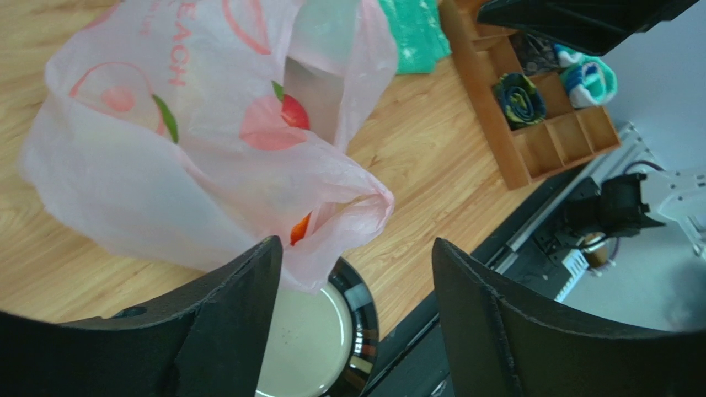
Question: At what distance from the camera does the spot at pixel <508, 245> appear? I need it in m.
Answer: The camera is 0.589 m from the spot at pixel <508, 245>.

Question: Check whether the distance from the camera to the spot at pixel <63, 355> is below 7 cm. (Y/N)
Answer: Y

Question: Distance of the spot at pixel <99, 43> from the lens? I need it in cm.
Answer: It's about 30.8 cm away.

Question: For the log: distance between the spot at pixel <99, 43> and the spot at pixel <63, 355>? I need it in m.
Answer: I get 0.360 m.

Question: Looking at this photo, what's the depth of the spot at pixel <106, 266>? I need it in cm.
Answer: Estimated at 38.9 cm.

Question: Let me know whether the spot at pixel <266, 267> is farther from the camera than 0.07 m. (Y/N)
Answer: Y

